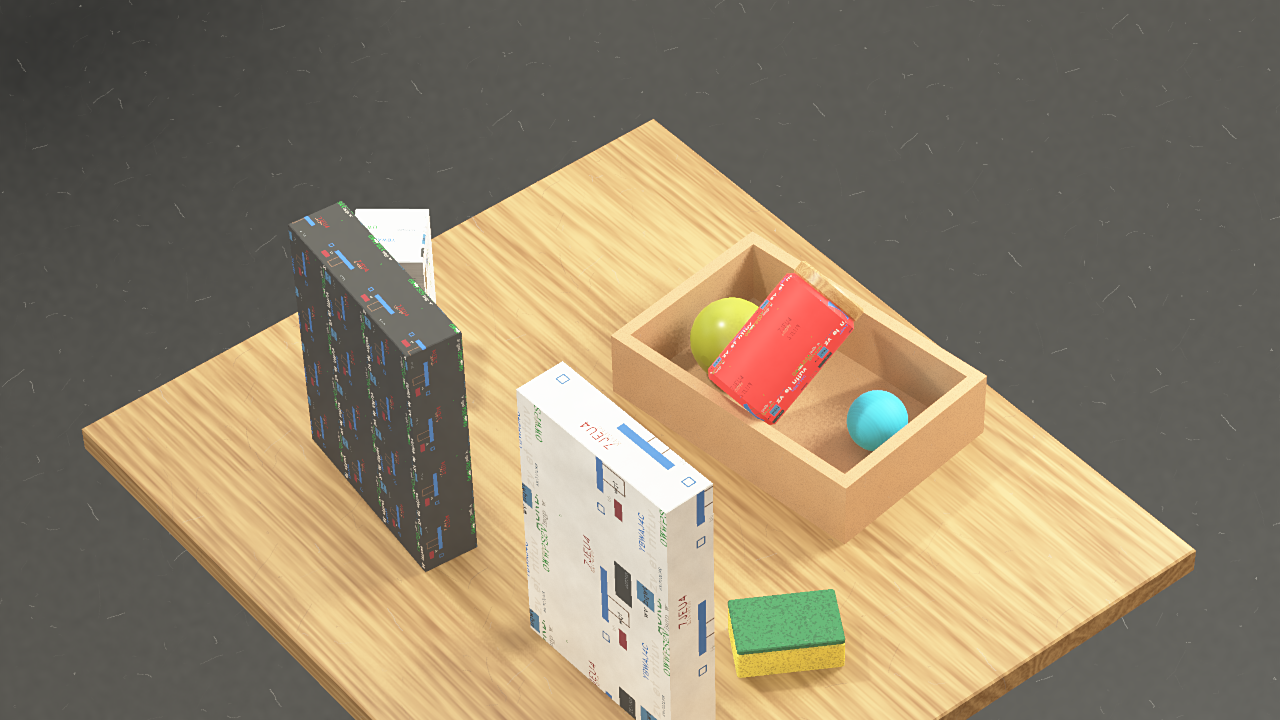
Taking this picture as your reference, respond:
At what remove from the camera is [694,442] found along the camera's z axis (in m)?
3.728

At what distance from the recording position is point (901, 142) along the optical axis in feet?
16.566

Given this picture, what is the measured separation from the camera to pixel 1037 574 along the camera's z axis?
3.602 meters

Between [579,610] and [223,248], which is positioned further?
[223,248]

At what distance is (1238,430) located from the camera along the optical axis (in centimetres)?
466.3

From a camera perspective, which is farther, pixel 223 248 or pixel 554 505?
pixel 223 248

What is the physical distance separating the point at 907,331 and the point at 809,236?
1.204 m

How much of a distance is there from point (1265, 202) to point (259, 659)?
1.436 m

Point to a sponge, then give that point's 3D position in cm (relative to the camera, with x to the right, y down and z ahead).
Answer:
(786, 633), at (13.2, 24.6, 350.6)

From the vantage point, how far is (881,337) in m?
3.750

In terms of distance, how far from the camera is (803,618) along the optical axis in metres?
3.518

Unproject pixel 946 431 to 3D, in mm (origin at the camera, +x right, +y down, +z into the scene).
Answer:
(289, 67, 3676)

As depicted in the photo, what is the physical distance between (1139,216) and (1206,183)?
109mm

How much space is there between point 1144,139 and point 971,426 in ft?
4.654

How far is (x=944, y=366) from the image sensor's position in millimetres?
3700

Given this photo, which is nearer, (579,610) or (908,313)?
(579,610)

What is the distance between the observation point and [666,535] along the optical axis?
326.3 centimetres

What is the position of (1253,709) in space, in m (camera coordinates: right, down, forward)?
(0.684, 0.390, 4.351)
